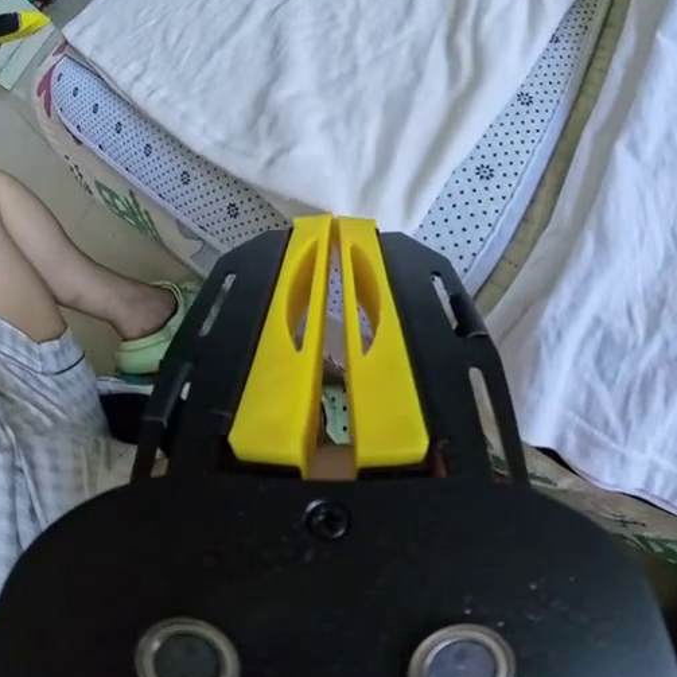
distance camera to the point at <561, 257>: 21.7 cm.
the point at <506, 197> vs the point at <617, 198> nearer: The point at <617, 198>.
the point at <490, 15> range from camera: 24.1 cm.
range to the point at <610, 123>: 21.5 cm.
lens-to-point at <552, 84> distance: 24.6 cm.
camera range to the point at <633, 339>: 19.5 cm.
